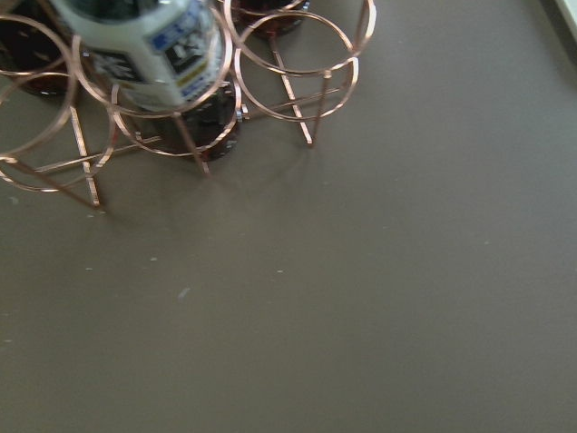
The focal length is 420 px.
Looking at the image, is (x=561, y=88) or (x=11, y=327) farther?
(x=561, y=88)

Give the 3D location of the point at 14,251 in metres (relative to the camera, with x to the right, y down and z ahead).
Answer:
(-0.211, 0.027, 0.324)

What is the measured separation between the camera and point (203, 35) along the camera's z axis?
19.9cm

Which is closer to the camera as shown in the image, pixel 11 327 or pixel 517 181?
pixel 11 327

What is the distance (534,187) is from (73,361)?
1.277 ft

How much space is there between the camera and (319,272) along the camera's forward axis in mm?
330

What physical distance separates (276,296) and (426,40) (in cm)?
26.2

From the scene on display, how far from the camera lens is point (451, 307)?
0.327 meters

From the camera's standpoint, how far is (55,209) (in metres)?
0.332

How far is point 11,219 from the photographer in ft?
1.081

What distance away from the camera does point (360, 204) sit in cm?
34.3

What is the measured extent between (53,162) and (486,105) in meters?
0.367

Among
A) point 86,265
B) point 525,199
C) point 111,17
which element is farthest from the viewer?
point 525,199

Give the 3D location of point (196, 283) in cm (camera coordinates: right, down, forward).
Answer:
(-7.1, 5.2, 32.4)

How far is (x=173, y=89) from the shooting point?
214mm

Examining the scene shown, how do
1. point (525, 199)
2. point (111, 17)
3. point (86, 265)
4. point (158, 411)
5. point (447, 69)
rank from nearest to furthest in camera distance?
point (111, 17) < point (158, 411) < point (86, 265) < point (525, 199) < point (447, 69)

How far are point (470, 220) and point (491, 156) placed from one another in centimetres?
6.0

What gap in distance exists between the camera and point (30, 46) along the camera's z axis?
0.290 m

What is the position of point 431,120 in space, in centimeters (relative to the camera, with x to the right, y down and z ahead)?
(12.2, -8.2, 36.2)

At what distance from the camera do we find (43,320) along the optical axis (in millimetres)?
314

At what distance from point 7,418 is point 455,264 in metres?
0.352

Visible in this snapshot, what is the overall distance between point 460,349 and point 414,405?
55 mm

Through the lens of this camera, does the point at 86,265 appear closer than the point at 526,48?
Yes
